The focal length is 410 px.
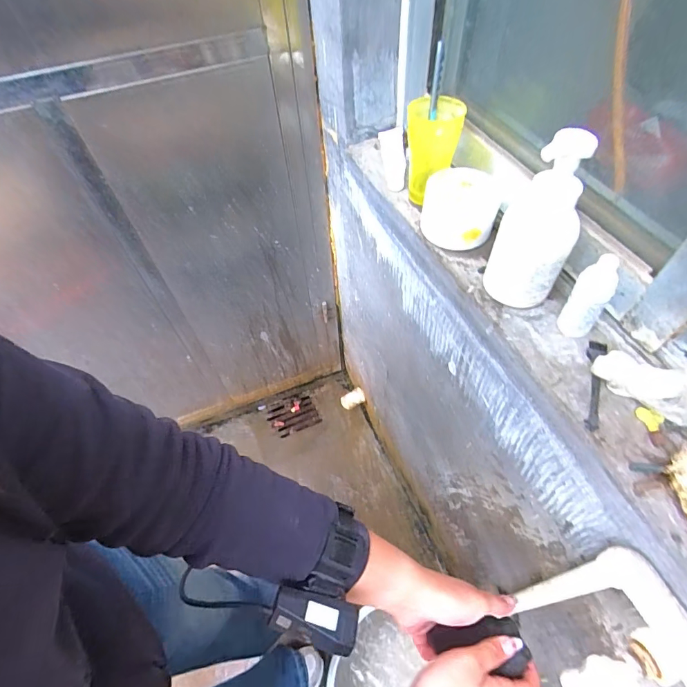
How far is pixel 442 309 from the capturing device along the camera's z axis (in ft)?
2.044

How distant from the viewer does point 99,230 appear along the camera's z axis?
835 mm

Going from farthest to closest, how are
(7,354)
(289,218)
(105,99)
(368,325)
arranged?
1. (368,325)
2. (289,218)
3. (105,99)
4. (7,354)

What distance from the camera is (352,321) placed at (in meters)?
1.223

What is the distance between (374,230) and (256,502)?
1.895 feet

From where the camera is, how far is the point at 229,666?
0.894m

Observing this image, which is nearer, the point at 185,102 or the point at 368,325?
the point at 185,102

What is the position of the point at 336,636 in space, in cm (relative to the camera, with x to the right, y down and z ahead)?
(-0.6, 23.5, 33.1)

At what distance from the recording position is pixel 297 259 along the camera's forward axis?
107.2 cm

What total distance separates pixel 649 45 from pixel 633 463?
0.743 meters

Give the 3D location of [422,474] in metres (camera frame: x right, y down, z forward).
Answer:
(0.210, 0.347, 1.091)

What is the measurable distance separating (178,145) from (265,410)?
103.8 centimetres

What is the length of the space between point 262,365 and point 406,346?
0.597 m

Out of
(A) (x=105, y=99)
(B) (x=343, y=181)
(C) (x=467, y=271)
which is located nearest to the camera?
(C) (x=467, y=271)

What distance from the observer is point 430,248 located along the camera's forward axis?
59.1 centimetres

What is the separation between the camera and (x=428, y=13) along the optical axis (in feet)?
1.995

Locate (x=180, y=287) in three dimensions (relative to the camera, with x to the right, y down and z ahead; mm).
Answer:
(-404, -138, 1017)

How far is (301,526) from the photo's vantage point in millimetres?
350

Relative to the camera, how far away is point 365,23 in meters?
0.605

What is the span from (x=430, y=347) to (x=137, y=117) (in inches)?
25.21

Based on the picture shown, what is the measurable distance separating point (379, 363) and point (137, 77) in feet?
2.610

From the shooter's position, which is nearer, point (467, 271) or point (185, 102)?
point (467, 271)

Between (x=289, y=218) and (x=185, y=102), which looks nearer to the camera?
(x=185, y=102)
